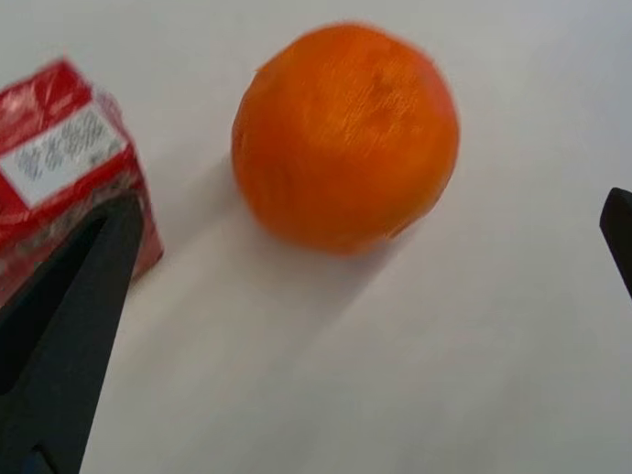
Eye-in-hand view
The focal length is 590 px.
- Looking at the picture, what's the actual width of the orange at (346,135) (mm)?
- 75 mm
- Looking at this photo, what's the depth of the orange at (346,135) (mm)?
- 170 mm
